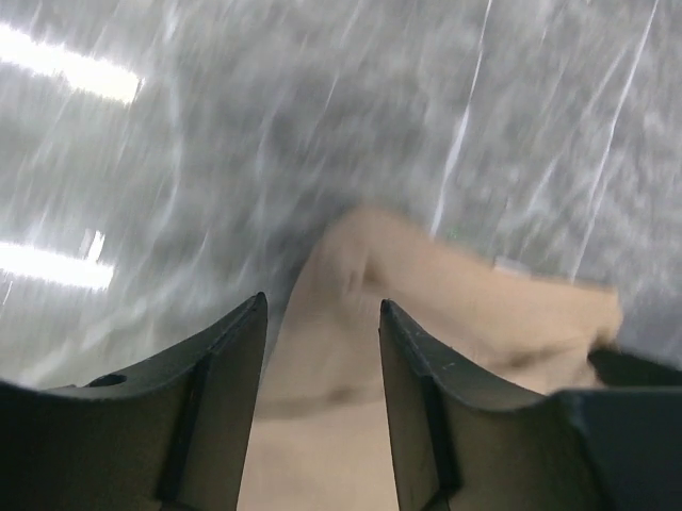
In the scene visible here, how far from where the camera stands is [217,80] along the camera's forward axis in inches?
6.17

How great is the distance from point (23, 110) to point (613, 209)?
11.52 inches

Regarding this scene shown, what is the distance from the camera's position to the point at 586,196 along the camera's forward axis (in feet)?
0.779

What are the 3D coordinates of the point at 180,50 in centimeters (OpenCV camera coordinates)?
(-5.8, -7.5, 15.0)

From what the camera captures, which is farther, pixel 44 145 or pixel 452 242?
pixel 452 242

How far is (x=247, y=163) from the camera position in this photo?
0.170 m

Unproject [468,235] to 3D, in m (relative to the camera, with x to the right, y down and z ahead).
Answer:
(0.067, -0.012, 0.218)

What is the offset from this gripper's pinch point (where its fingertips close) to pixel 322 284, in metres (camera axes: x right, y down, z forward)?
(-0.002, -0.005, 0.048)

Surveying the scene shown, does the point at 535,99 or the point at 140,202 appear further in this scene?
the point at 535,99

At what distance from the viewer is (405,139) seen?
7.47 inches

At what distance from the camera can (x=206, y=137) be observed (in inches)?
6.36

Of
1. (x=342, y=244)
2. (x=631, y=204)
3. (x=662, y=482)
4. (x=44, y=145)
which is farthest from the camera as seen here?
(x=631, y=204)

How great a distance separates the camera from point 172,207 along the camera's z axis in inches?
6.51

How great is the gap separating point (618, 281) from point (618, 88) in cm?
12.2

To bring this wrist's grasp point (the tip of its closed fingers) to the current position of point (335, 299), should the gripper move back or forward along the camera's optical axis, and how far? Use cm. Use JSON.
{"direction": "forward", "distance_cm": 5.3}

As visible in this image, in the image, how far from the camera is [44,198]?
0.491 feet

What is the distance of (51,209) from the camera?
5.96 inches

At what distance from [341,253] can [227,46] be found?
0.320 ft

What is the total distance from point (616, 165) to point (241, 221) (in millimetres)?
214

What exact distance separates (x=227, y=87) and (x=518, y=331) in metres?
0.209

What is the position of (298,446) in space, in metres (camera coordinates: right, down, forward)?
(-0.022, 0.102, 0.224)

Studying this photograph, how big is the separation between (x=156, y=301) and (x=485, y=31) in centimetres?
18.8

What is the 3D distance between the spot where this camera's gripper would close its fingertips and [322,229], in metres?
0.051

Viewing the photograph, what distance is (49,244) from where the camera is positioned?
0.155 metres

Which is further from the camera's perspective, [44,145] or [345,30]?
[345,30]

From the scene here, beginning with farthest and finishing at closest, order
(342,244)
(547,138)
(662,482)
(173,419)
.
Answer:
(547,138), (342,244), (173,419), (662,482)

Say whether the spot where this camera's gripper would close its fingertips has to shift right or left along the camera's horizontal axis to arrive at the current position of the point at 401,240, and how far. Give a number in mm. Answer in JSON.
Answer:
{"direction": "right", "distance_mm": 36}
